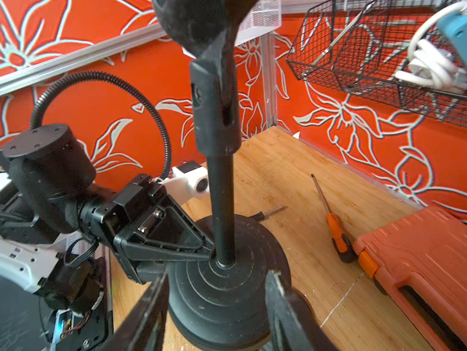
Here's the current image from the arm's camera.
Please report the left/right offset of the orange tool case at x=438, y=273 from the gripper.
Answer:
right by 36.0 centimetres
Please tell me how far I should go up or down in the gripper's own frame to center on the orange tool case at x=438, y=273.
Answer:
down by 20.9 centimetres
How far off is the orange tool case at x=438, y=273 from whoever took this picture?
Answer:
33.6 centimetres
